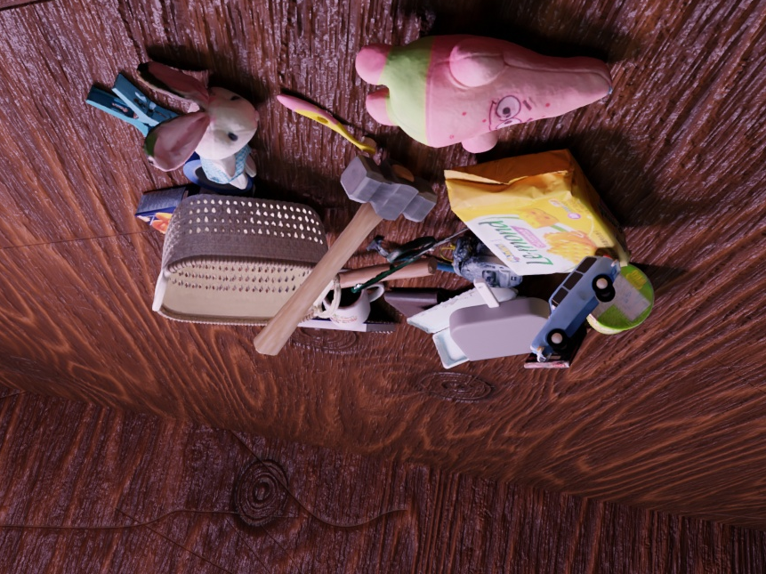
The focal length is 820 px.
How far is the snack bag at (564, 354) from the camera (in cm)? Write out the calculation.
Opposite edges: (523, 367), (587, 331)
Actual size across the line of sight ≈ 12.2 cm
Apparent size = √((587 − 523)² + (367 − 331)²) = 73 px
Distance from the camera = focal length × actual size / apparent size = 820 × 12.2 / 73 = 137.0 cm
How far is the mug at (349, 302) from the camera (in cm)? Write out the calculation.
Opposite edges: (371, 267), (343, 329)
Actual size across the line of sight ≈ 11.5 cm
Apparent size = √((371 − 343)² + (329 − 267)²) = 68 px
Distance from the camera = focal length × actual size / apparent size = 820 × 11.5 / 68 = 138.7 cm
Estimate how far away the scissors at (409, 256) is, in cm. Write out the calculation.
Opposite edges: (351, 289), (469, 229)
Actual size across the line of sight ≈ 17.5 cm
Apparent size = √((469 − 351)² + (289 − 229)²) = 132 px
Distance from the camera = focal length × actual size / apparent size = 820 × 17.5 / 132 = 108.7 cm
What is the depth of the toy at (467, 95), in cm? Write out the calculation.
Opposite edges: (357, 74), (611, 76)
Actual size across the line of sight ≈ 23.8 cm
Apparent size = √((611 − 357)² + (76 − 74)²) = 254 px
Distance from the camera = focal length × actual size / apparent size = 820 × 23.8 / 254 = 76.8 cm
